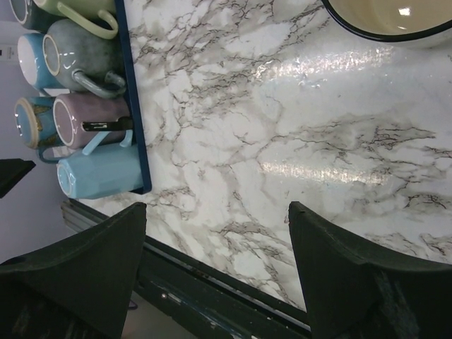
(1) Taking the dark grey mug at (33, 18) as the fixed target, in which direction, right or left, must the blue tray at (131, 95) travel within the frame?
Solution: Left
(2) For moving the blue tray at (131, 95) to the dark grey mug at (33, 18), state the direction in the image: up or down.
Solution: Up
